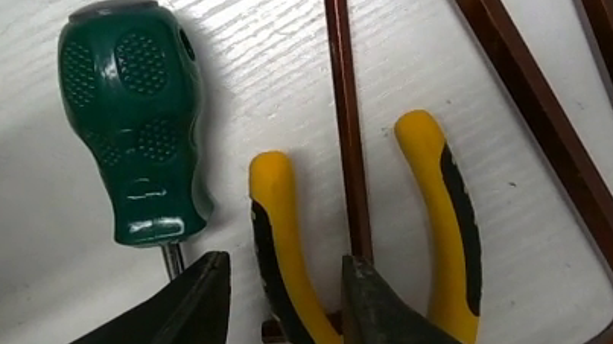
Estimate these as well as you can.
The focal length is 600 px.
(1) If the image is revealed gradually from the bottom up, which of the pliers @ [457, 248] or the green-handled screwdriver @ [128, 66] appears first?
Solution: The pliers.
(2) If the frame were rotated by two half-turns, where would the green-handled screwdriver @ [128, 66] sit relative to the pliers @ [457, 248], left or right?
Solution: Left.
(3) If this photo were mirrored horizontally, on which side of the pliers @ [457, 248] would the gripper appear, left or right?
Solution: Right.
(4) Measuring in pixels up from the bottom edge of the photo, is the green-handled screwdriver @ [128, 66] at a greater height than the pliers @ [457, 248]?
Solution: Yes.
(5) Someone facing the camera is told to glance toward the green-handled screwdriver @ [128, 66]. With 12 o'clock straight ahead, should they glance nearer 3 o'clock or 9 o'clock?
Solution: 3 o'clock.
